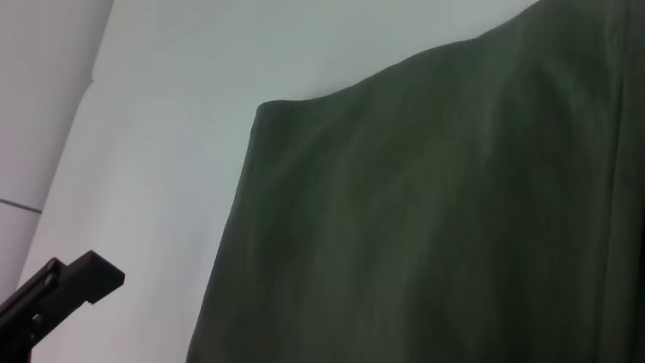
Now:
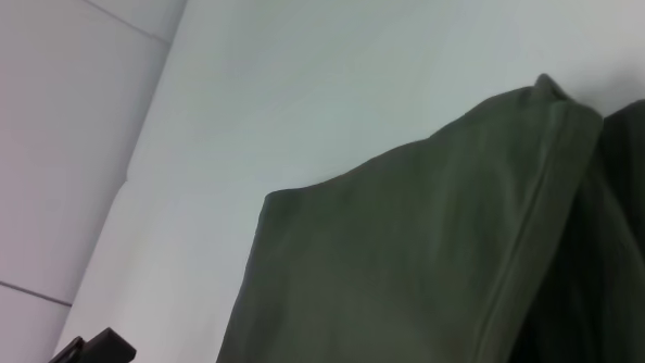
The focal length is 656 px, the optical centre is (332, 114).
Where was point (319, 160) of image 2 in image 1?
[318, 73]
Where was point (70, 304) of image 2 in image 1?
[39, 211]
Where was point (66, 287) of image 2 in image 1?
[34, 194]
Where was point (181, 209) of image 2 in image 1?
[158, 118]
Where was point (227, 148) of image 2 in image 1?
[207, 53]
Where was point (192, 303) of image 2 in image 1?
[176, 220]
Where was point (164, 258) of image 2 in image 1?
[141, 169]
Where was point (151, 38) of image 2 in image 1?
out of view
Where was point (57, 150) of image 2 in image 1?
[14, 49]
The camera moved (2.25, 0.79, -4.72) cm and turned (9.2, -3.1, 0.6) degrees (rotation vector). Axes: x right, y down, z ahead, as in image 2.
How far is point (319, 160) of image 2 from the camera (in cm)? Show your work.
Same point in image 1: (318, 73)
Lens distortion: small
With the camera's turn undone = (318, 73) rotated by (-9.2, 3.1, -0.6) degrees = (354, 179)
Disparity in x = 354 − 319 = 35 px
Pixels from centre = 354 − 332 = 22 px
Depth = (focal length × move right − pixels from centre × move ahead) ÷ disparity = (656 × 2.25 − 22 × (-4.72)) ÷ 35 = (1476 − (-103.84)) ÷ 35 = 1579.84 ÷ 35 = 45.1 cm
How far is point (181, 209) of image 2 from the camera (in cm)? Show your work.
Same point in image 1: (158, 118)
Lens distortion: small
With the camera's turn undone = (158, 118) rotated by (-9.2, 3.1, -0.6) degrees = (194, 225)
Disparity in y = 225 − 209 = 16 px
Pixels from centre = 225 − 114 = 111 px
Depth = (focal length × move down − pixels from centre × move ahead) ÷ disparity = (656 × 0.79 − 111 × (-4.72)) ÷ 16 = (518.24 − (-523.92)) ÷ 16 = 1042.16 ÷ 16 = 65.1 cm
